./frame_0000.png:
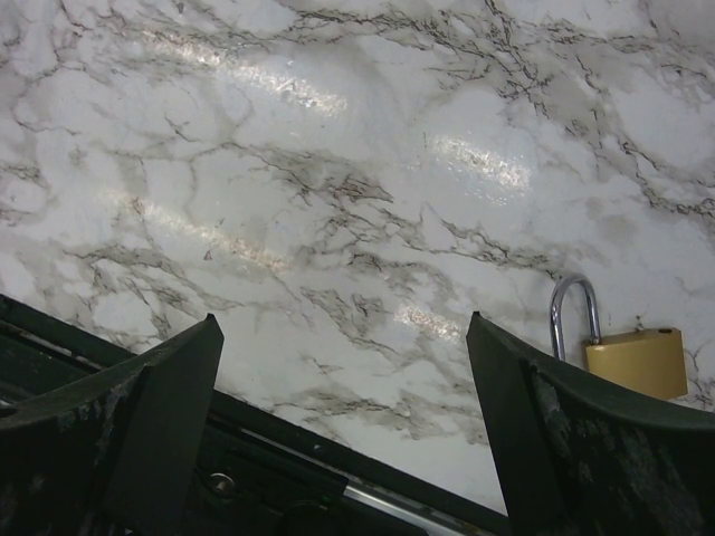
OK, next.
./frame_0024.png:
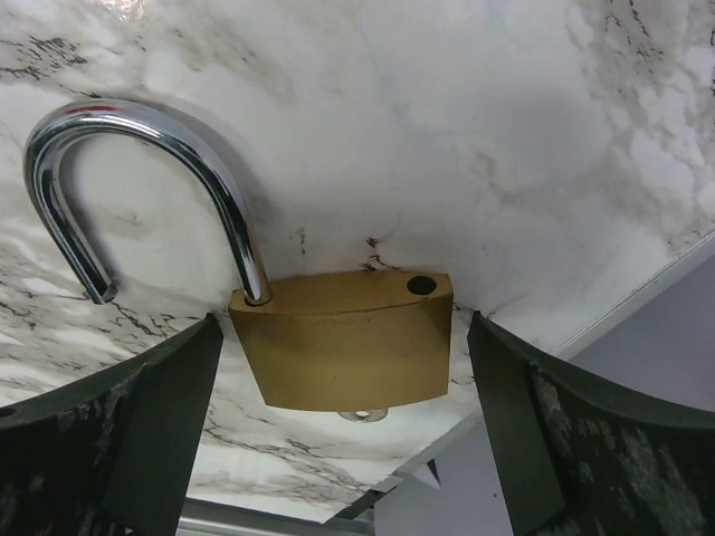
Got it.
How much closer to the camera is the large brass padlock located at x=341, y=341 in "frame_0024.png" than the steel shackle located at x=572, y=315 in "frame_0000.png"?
20.1 cm
